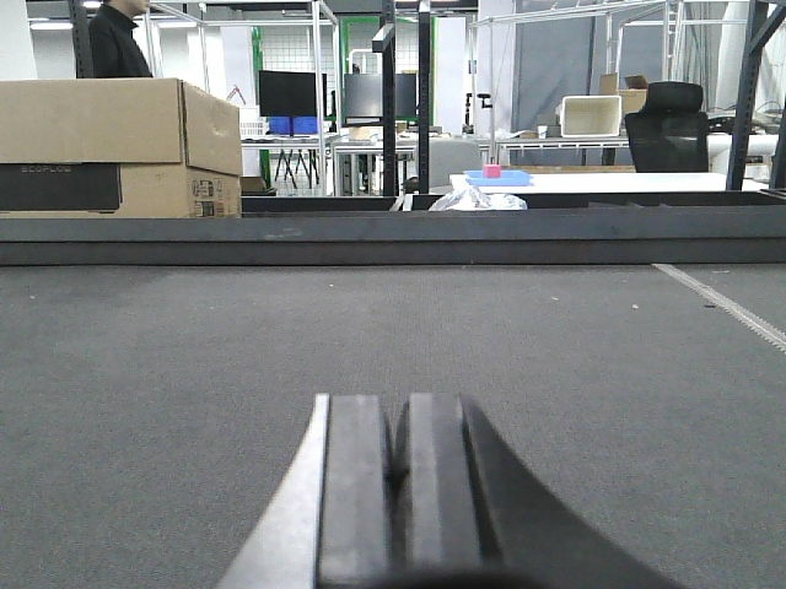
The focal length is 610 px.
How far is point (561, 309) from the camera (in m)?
0.721
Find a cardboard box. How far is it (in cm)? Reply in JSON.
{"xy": [154, 144], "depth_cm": 93.6}
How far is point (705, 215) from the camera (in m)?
0.884
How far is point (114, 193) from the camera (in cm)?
95.7
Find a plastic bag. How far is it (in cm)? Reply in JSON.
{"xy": [468, 199], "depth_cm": 164.3}
